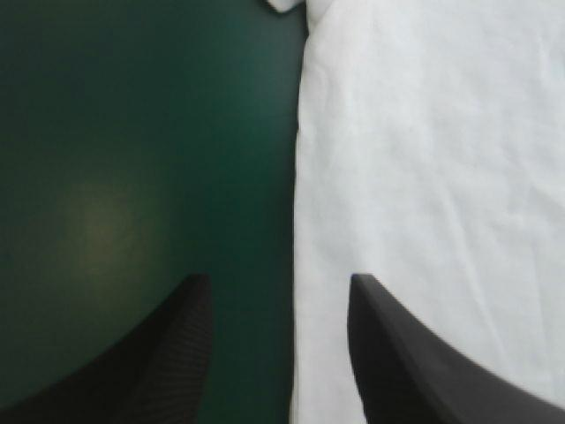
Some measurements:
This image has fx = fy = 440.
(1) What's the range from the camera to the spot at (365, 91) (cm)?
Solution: Roughly 19.6 centimeters from the viewpoint.
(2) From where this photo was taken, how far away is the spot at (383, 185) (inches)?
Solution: It's about 8.0 inches away.
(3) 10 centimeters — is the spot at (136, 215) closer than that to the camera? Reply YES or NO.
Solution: NO.
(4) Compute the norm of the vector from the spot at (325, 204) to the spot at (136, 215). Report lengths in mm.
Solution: My estimate is 90 millimeters.
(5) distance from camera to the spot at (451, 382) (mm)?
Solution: About 69 millimeters from the camera.
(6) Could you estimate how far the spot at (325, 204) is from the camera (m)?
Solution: About 0.205 meters.
